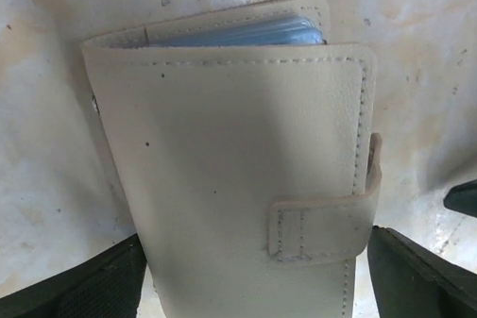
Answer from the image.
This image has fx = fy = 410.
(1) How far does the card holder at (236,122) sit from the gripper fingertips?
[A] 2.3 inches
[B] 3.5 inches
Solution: A
